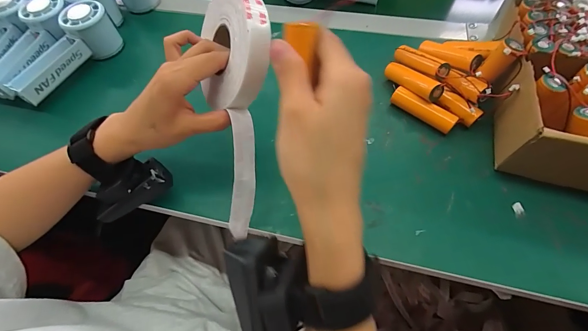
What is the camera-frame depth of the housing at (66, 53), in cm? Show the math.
Edges: (9, 87), (111, 21)
Physical size parallel to the image plane ≈ 16.1 cm
Size in the image = √((111 − 9)² + (87 − 21)²) = 121 px
Focal length ≈ 300 px
Distance from the camera = focal length × physical size / size in the image = 300 × 16.1 / 121 = 39.9 cm
